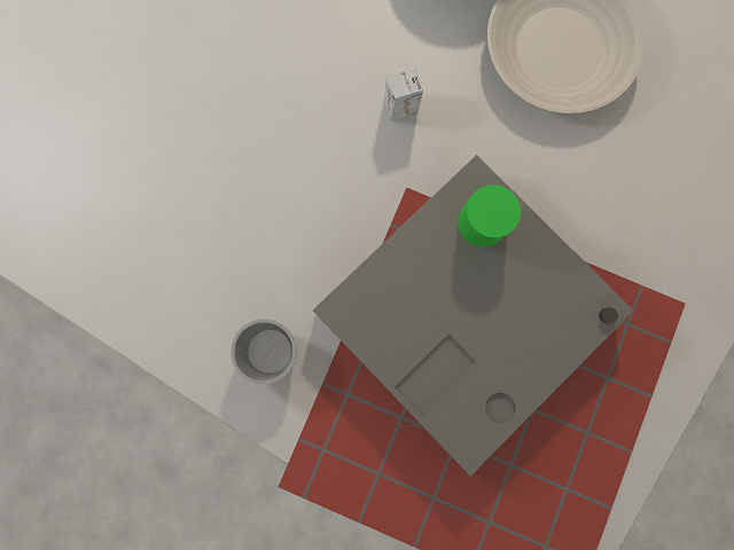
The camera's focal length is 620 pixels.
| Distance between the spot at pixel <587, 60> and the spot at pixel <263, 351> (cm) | 41 cm |
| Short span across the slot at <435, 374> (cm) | 3 cm |
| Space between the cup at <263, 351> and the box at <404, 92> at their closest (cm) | 22 cm |
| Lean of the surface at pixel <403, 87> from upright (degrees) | 90 degrees |
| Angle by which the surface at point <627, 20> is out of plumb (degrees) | 53 degrees |
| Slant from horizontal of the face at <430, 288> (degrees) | 0 degrees |
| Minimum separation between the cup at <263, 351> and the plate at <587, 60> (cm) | 30 cm |
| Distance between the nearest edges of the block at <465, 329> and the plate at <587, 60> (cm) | 8 cm |
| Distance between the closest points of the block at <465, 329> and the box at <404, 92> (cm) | 7 cm |
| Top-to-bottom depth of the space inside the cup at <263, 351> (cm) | 4 cm |
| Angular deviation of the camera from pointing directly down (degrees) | 7 degrees |
